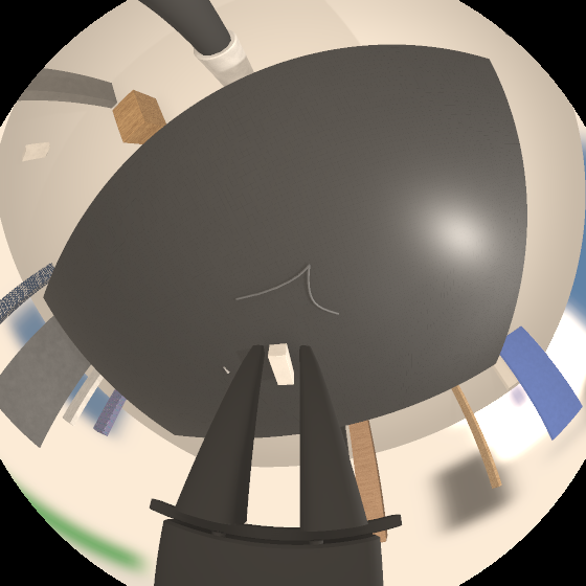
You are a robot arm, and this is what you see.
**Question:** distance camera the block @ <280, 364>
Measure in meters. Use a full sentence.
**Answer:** The range from the camera to the block @ <280, 364> is 0.512 metres.

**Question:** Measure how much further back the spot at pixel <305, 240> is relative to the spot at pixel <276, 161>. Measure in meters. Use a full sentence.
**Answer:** The additional distance from the camera to the spot at pixel <305, 240>, beyond the spot at pixel <276, 161>, is 0.075 metres.

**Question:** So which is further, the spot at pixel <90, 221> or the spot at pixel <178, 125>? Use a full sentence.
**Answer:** For the spot at pixel <90, 221> versus the spot at pixel <178, 125>, the deeper object is the spot at pixel <90, 221>.

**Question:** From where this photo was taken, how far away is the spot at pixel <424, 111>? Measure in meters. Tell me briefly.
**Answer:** The depth of the spot at pixel <424, 111> is 0.242 metres.

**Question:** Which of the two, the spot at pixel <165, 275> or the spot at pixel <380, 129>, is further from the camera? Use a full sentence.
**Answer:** From the camera's viewpoint, the farther of the spot at pixel <165, 275> and the spot at pixel <380, 129> is the spot at pixel <165, 275>.

